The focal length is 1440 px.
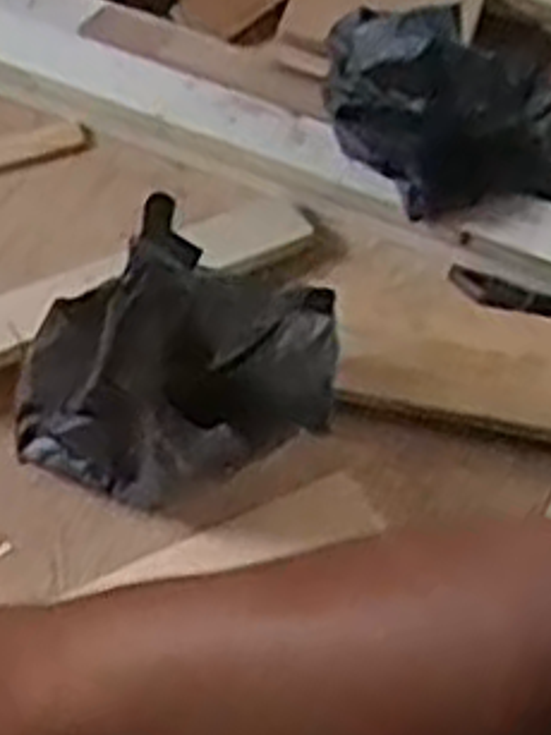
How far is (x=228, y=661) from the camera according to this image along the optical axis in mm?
332

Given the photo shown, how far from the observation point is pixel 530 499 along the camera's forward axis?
0.94 m

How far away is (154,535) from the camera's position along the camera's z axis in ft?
2.89

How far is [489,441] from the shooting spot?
0.94 metres

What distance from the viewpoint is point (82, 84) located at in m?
1.08

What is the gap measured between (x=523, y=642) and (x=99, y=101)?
2.560 feet

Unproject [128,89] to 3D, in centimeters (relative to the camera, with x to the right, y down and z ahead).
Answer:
(-10.9, -20.3, 108.1)

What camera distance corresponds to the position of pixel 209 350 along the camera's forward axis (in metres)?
0.78

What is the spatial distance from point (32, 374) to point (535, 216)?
401 mm

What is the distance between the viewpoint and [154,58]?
110.5 cm

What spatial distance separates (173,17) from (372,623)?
0.88 m

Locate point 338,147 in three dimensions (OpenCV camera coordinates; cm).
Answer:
(4.4, -15.4, 104.2)

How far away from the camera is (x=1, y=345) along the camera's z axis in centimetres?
93.5

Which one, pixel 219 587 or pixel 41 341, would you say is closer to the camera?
pixel 219 587

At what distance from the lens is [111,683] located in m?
0.31

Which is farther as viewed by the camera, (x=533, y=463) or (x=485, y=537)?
(x=533, y=463)

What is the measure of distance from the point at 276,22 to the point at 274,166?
0.688 ft

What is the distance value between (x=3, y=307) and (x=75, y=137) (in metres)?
0.22

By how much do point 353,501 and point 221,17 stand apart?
1.517 ft

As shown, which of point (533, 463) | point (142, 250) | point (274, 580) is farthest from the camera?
point (533, 463)

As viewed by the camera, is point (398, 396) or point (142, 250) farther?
point (398, 396)

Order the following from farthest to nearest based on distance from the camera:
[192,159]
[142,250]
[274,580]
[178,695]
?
[192,159] > [142,250] > [274,580] > [178,695]

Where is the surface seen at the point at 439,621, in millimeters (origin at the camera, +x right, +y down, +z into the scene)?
(42, 65, 368)
